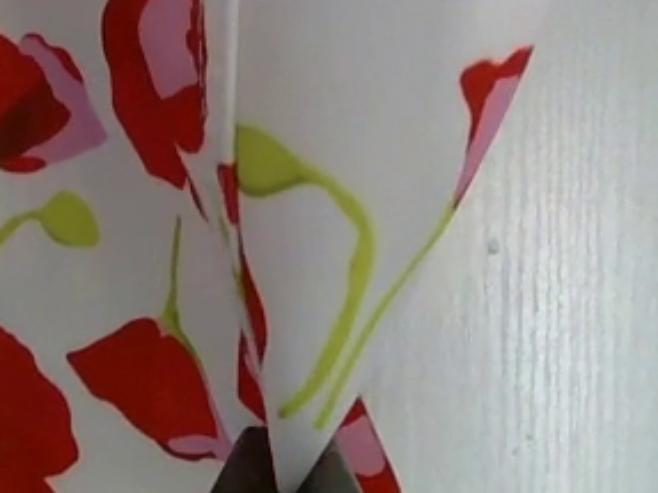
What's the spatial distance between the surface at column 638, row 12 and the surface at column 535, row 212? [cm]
Approx. 4.7 cm.
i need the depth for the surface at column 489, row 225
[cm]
Approx. 20.0 cm.
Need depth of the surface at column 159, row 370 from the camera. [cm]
Approx. 18.4 cm.
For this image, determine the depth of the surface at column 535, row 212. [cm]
Approx. 20.1 cm.
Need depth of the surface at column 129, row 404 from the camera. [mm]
Approx. 185 mm.
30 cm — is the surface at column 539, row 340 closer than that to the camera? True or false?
True.
